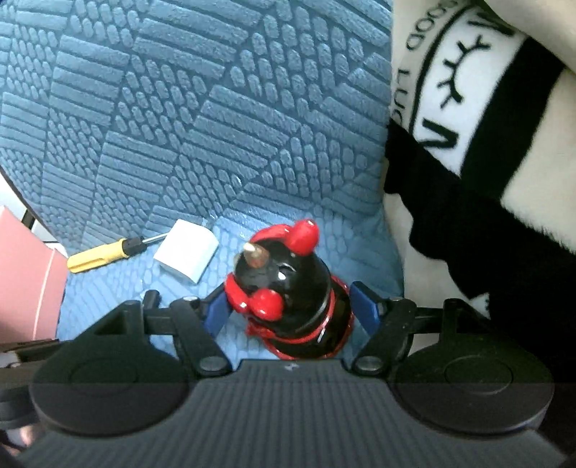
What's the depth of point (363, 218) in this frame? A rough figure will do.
21 centimetres

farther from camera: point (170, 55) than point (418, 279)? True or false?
false

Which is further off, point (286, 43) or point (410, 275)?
point (410, 275)

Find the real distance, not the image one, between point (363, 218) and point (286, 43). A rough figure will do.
15 centimetres

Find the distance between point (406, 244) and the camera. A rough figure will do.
17 centimetres

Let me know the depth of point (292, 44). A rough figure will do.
11 centimetres

